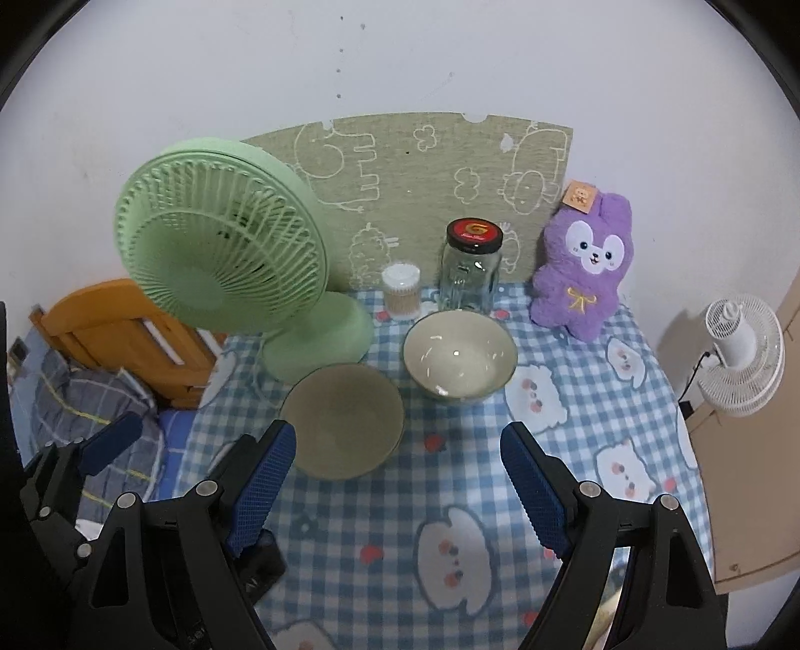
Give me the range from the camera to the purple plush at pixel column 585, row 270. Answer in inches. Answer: 13.8
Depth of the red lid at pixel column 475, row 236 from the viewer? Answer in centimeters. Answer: 35.2
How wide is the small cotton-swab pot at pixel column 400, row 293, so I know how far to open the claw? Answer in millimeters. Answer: 52
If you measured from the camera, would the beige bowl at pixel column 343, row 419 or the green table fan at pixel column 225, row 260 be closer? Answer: green table fan
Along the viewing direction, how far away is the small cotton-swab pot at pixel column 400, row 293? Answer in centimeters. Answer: 41.8
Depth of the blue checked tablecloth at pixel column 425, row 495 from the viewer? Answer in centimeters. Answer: 29.6
